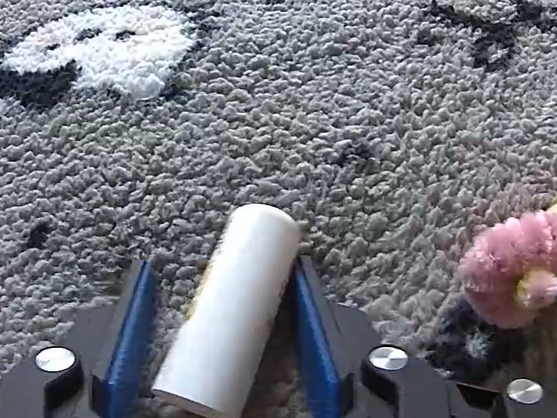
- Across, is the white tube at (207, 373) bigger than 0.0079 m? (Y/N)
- Y
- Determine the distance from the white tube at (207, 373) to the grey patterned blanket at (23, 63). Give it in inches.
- roughly 5.7 in
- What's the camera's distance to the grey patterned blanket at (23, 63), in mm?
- Roughly 177 mm.
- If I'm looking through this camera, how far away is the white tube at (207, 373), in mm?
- About 87 mm from the camera.
